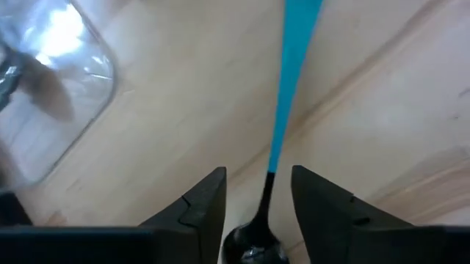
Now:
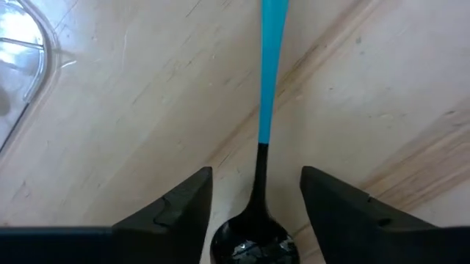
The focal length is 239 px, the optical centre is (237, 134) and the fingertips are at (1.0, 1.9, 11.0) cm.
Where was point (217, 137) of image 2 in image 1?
[238, 162]
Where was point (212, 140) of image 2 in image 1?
[233, 164]
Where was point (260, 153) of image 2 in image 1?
[268, 179]
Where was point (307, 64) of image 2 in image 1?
[312, 116]
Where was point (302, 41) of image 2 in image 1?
[310, 97]
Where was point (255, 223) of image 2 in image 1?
[259, 231]
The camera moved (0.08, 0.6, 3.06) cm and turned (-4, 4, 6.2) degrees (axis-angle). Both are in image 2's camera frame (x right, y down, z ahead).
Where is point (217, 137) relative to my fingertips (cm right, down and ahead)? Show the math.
In image 1: (238, 162)
Lens distortion: small
Corrected for the turn = (238, 162) rotated by (4, -4, -6.2) degrees = (223, 146)
Parallax in y = 146 − 137 = 9 px, too small to triangulate
Estimated depth ≈ 11.5 cm
Right of the camera = (x − centre x) × depth ÷ focal length = (217 − 237) × 11.5 ÷ 239 = -1.0 cm
Down from the camera = (y − centre y) × depth ÷ focal length = (137 − 134) × 11.5 ÷ 239 = 0.1 cm
From the fingertips = (right, down, depth) − fingertips = (-1.0, 0.1, 11.5) − (1.0, 1.9, 11.0) = (-2.0, -1.8, 0.5) cm
Between the fingers? maybe
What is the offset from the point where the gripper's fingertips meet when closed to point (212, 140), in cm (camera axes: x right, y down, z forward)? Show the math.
In image 1: (233, 164)
Lens distortion: small
Corrected for the turn = (233, 164) rotated by (4, -4, -6.2) degrees = (219, 148)
Parallax in y = 148 − 140 = 8 px, too small to triangulate
Estimated depth ≈ 11.6 cm
Right of the camera = (x − centre x) × depth ÷ focal length = (212 − 237) × 11.6 ÷ 239 = -1.2 cm
Down from the camera = (y − centre y) × depth ÷ focal length = (140 − 134) × 11.6 ÷ 239 = 0.3 cm
From the fingertips = (right, down, depth) − fingertips = (-1.2, 0.3, 11.6) − (1.0, 1.9, 11.0) = (-2.2, -1.6, 0.6) cm
Between the fingers? maybe
